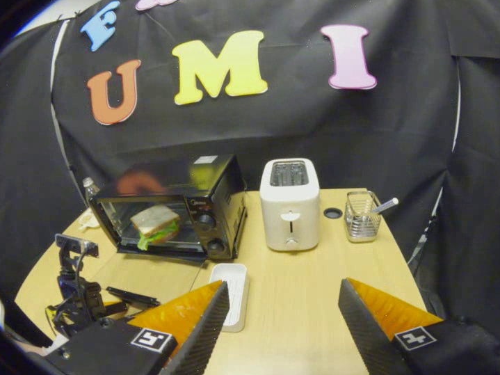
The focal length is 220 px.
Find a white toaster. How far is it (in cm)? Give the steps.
Pixel: (289, 181)
Edges: (262, 205), (319, 203)
Span in pixels = sqrt((319 - 262)^2 + (205 - 203)^2) = 57 px
True span ≈ 11.9 cm
Depth = focal length * true span / span in pixels = 220 * 11.9 / 57 = 45.9 cm
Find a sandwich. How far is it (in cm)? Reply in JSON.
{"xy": [156, 221], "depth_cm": 49.5}
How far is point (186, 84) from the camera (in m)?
0.676
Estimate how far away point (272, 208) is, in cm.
45.7
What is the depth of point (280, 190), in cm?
46.0
